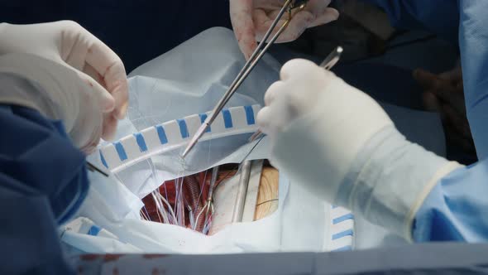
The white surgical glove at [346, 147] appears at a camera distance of 26.8 in.
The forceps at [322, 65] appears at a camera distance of 30.6 in.
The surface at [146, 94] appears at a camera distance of 39.2 in.
